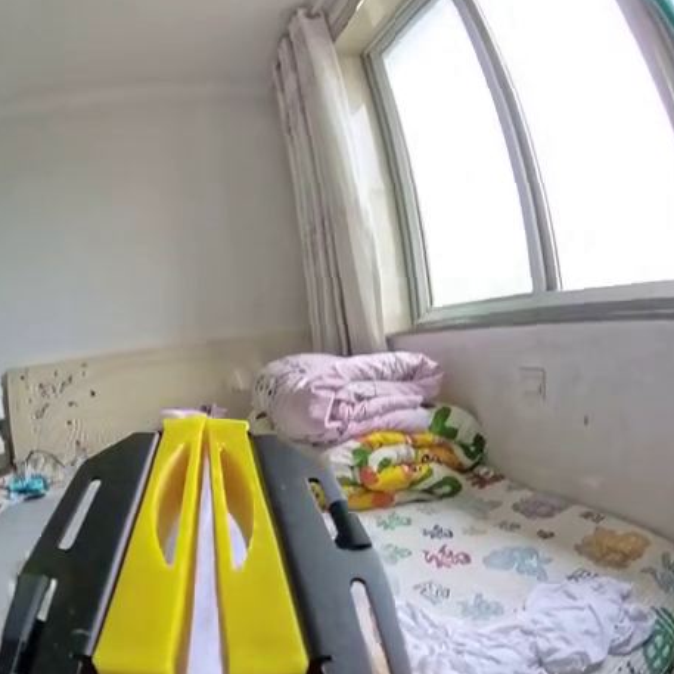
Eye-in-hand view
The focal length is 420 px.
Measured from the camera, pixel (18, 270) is 210 cm away.
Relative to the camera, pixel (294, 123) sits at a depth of 245 cm.
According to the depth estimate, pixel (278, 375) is 177 cm from the camera.
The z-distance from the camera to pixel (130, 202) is 245 cm.
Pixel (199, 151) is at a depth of 267 cm.
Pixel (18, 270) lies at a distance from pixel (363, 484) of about 239 cm.
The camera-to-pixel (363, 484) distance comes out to 128 cm.
